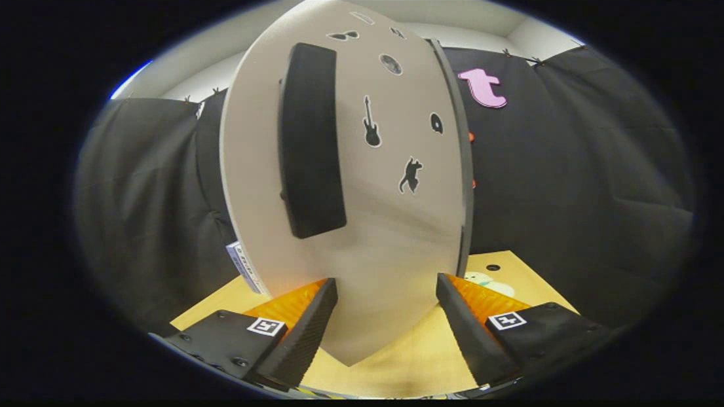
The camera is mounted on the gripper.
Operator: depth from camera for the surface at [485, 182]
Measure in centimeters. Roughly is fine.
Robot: The depth is 76 centimeters.
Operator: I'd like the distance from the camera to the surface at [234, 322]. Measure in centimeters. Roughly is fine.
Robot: Approximately 7 centimeters.
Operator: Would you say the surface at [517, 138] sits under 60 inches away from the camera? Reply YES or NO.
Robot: YES
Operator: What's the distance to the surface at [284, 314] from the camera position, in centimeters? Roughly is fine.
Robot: I'd say 9 centimeters.
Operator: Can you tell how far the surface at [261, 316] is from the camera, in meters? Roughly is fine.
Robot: Close to 0.09 meters.
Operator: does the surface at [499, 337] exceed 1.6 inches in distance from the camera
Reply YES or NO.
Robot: YES
